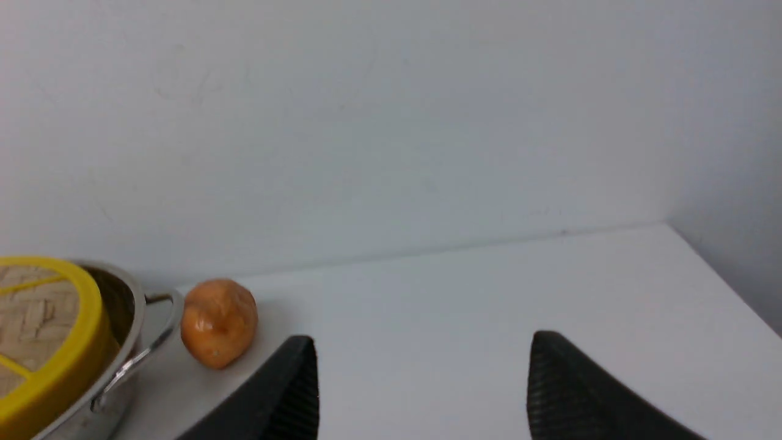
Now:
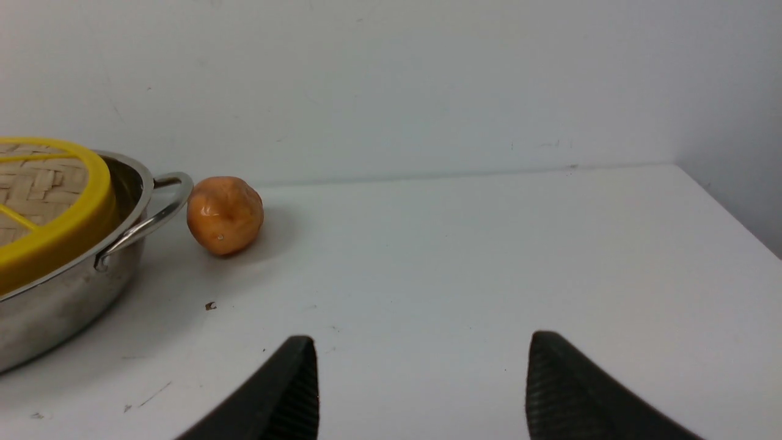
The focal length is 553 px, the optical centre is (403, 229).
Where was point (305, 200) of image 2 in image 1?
[300, 289]
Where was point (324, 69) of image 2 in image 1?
[310, 160]
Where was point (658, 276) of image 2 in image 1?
[659, 364]
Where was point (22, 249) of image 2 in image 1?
[17, 403]
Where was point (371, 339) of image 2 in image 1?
out of view
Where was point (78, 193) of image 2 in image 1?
[70, 325]
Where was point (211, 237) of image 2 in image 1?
[206, 353]
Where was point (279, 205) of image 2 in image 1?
[273, 296]
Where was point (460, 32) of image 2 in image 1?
[443, 116]
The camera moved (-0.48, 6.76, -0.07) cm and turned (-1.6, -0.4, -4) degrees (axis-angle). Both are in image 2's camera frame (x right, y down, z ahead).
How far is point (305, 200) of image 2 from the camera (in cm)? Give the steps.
In image 1: (300, 289)
Lens distortion: small
Without the rotation = (300, 289) rotated by (1.6, 0.4, 4) degrees = (301, 266)
Parallax in y = 266 - 200 = 66 px
Pixels from centre = 266 - 229 = 37 px
Depth = (focal length * move down - pixels from centre * move ahead) / parallax = (553 * 6.76 - 37 * (-0.07)) / 66 = (3738.28 - (-2.59)) / 66 = 3740.87 / 66 = 56.7 cm
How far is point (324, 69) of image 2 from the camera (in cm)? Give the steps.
In image 1: (310, 160)
Lens distortion: small
Without the rotation = (310, 160) rotated by (1.6, 0.4, 4) degrees = (319, 138)
Parallax in y = 138 - 69 = 69 px
Pixels from centre = 138 - 229 = -91 px
Depth = (focal length * move down - pixels from centre * move ahead) / parallax = (553 * 6.76 - (-91) * (-0.07)) / 69 = (3738.28 - 6.37) / 69 = 3731.91 / 69 = 54.1 cm
